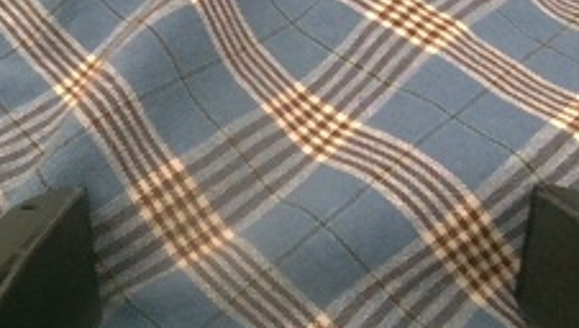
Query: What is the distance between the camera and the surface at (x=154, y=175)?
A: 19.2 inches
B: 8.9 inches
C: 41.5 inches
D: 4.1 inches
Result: D: 4.1 inches
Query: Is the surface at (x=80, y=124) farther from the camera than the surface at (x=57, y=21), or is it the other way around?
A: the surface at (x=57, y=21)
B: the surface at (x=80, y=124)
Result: A: the surface at (x=57, y=21)
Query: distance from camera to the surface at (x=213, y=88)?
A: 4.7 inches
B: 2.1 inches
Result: A: 4.7 inches
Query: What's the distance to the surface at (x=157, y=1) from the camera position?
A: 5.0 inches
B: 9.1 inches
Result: A: 5.0 inches
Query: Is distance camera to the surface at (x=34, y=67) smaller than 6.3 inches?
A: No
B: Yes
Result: B: Yes
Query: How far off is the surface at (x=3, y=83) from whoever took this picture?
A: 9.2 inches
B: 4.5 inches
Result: B: 4.5 inches
